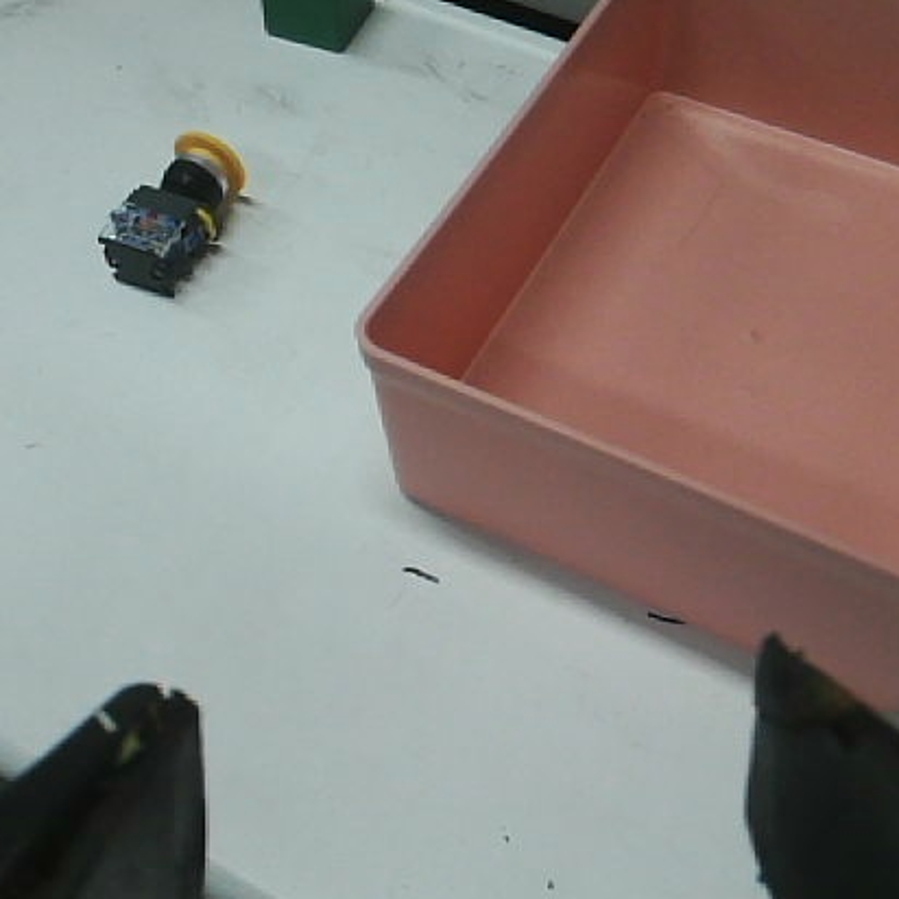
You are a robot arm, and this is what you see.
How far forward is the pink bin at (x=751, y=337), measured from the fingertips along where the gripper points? Roughly 389 mm ahead of the tips.
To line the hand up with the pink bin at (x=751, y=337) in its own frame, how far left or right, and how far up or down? You'd move 135 mm right and 51 mm down.
